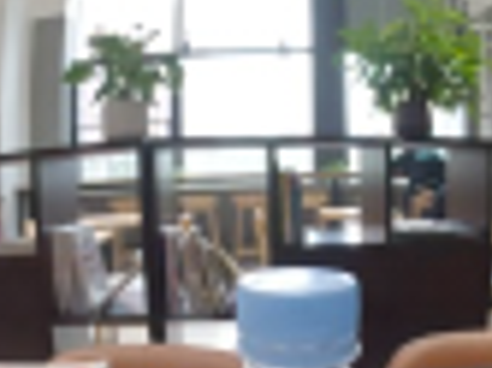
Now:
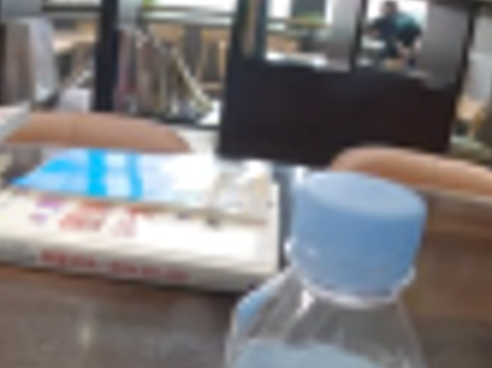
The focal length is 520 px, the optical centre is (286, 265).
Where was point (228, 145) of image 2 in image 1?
hidden
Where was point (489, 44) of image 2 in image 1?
out of view
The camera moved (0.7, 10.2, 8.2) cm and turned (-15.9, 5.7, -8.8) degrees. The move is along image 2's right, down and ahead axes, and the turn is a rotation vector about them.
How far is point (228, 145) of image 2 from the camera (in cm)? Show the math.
Same point in image 1: hidden, so can't triangulate
Depth ≈ 152.6 cm
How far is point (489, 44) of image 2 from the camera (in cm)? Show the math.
Same point in image 1: out of view, so can't triangulate
Depth ≈ 460.7 cm
